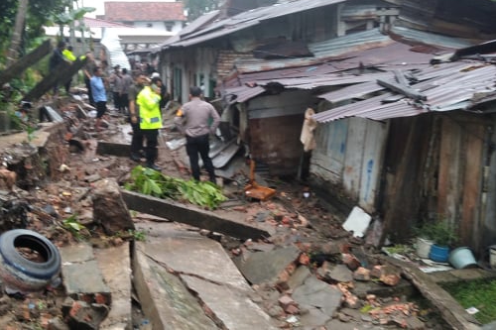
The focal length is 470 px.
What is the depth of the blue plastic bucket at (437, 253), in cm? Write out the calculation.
Edges: (429, 251), (449, 256)
True span ≈ 25.4 cm
Span in pixels = √((449 − 429)² + (256 − 251)²) = 21 px
Depth = focal length × true span ÷ span in pixels = 470 × 25.4 ÷ 21 = 568.5 cm
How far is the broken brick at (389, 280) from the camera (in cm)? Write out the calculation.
Edges: (378, 278), (400, 280)
True span ≈ 25.1 cm
Span in pixels = √((400 − 378)² + (280 − 278)²) = 22 px
Depth = focal length × true span ÷ span in pixels = 470 × 25.1 ÷ 22 = 536.2 cm
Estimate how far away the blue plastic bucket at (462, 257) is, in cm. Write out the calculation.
Edges: (448, 260), (476, 260)
True span ≈ 33.1 cm
Span in pixels = 476 − 448 = 28 px
Depth = focal length × true span ÷ span in pixels = 470 × 33.1 ÷ 28 = 555.6 cm
